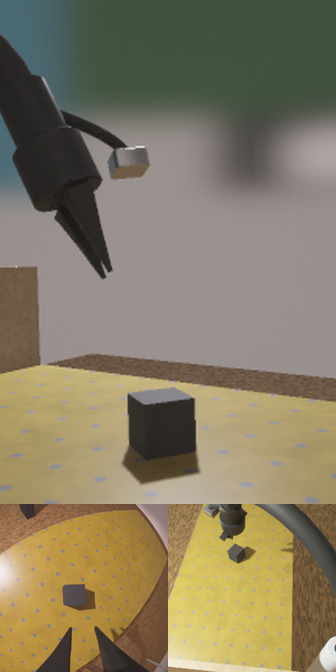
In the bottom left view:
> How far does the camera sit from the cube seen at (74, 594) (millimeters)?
Approximately 246 millimeters.
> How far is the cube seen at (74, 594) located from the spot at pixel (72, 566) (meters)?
Approximately 0.112 meters.
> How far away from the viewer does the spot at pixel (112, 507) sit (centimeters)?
Approximately 184.4 centimeters.
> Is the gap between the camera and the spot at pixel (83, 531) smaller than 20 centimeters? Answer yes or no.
No.
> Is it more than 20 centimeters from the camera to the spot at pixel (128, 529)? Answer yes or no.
Yes.
